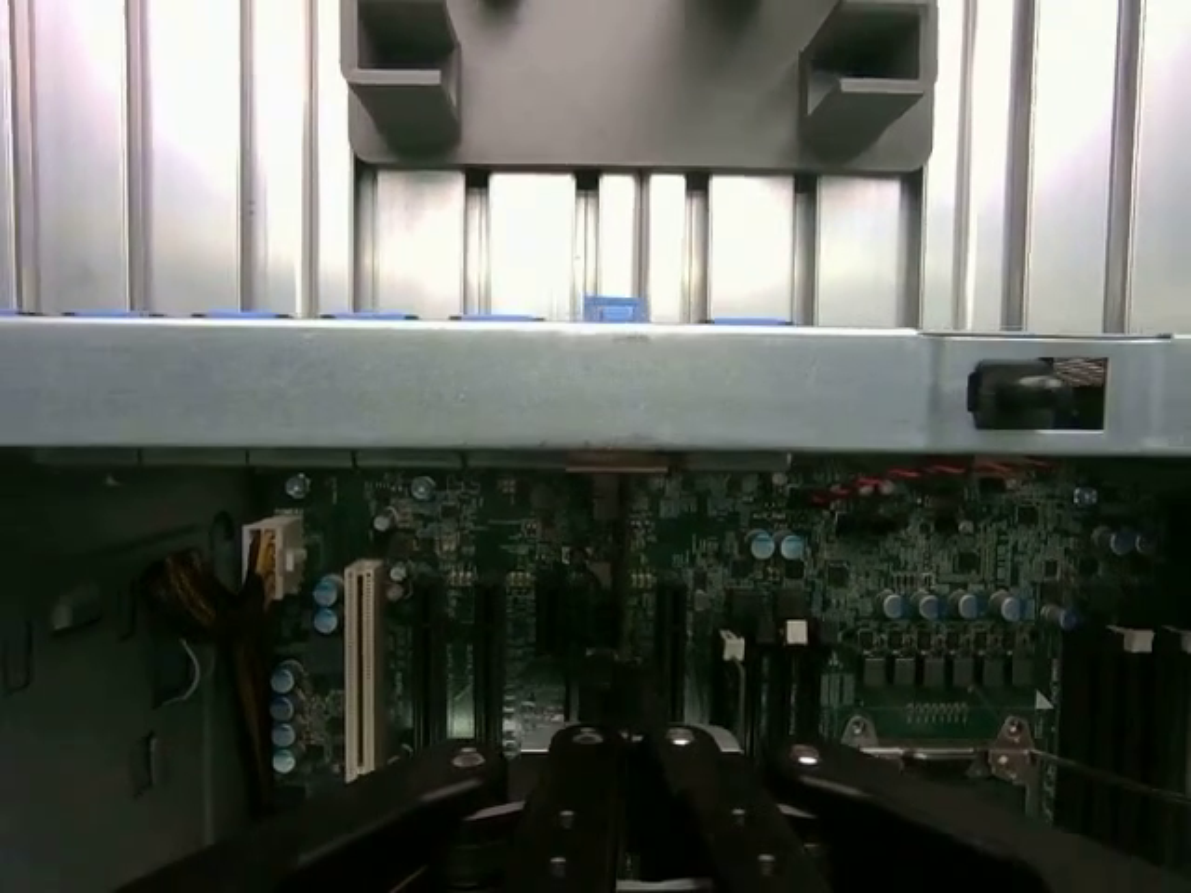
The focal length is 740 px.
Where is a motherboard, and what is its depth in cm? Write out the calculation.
Location: (933, 581)
Edge pixels: (275, 637), (1145, 602)
Span in pixels = √((1145 − 275)² + (637 − 602)²) = 871 px
True span ≈ 30.2 cm
Distance from the camera = focal length × true span ÷ span in pixels = 740 × 30.2 ÷ 871 = 25.7 cm
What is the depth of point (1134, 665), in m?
0.25
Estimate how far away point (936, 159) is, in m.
0.27
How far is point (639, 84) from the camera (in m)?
0.26
